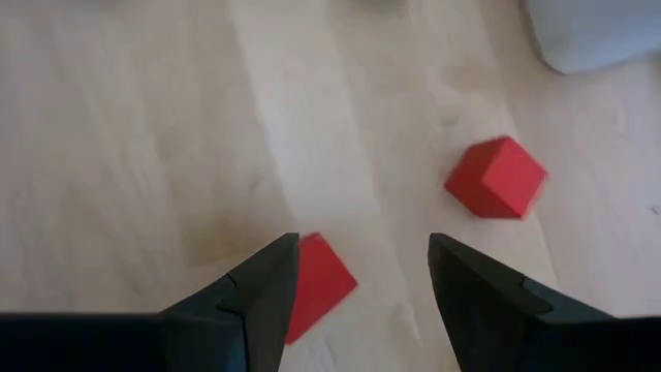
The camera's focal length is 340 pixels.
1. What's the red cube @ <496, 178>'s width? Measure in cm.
4.0cm.
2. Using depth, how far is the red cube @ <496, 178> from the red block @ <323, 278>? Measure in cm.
9.2cm.
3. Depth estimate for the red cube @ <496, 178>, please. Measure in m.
0.155m.
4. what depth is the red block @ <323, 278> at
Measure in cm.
13.8cm.
